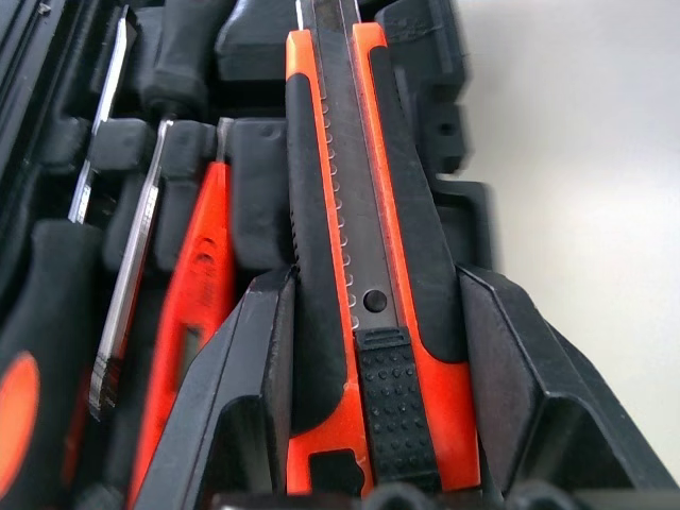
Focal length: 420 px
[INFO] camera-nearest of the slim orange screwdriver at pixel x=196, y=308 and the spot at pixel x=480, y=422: the spot at pixel x=480, y=422
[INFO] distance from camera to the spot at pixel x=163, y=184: 5 in
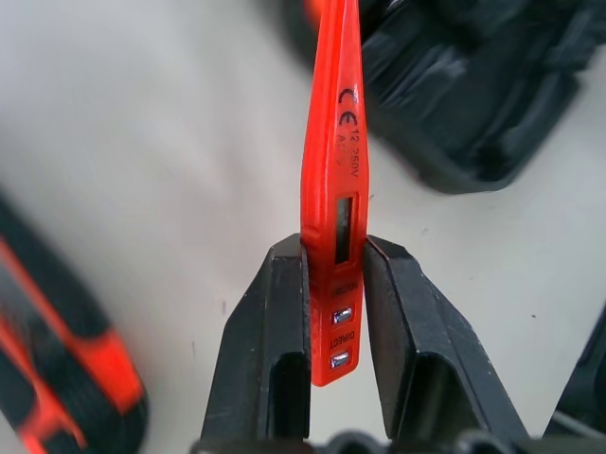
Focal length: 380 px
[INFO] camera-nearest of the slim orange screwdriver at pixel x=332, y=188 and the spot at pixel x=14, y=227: the slim orange screwdriver at pixel x=332, y=188
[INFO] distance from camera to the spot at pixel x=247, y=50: 6 in
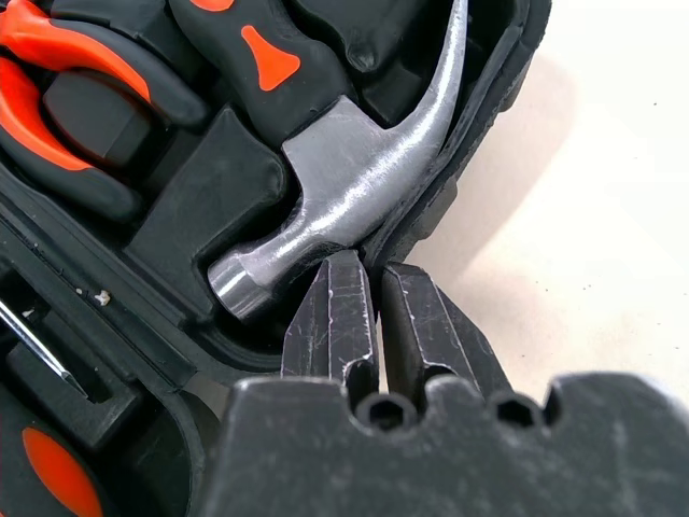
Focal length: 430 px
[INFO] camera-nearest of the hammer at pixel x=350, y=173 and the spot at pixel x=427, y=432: the spot at pixel x=427, y=432
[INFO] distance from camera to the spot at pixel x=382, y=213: 4 in
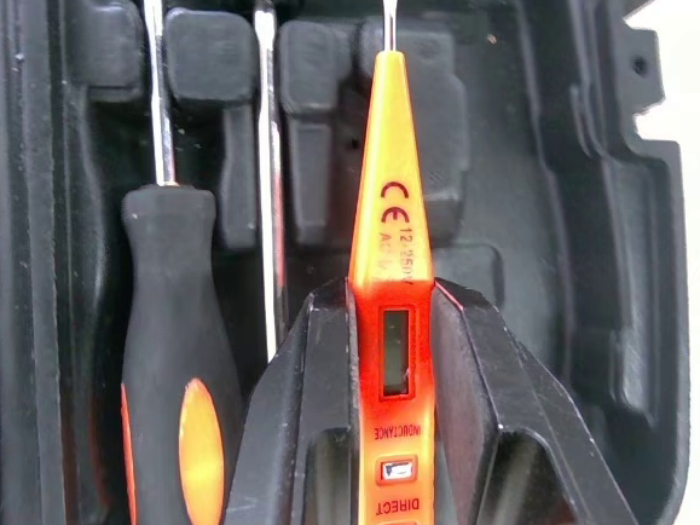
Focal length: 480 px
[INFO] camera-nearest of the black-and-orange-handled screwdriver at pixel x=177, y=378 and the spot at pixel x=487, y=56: the black-and-orange-handled screwdriver at pixel x=177, y=378
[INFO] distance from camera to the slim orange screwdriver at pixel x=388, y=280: 4 in
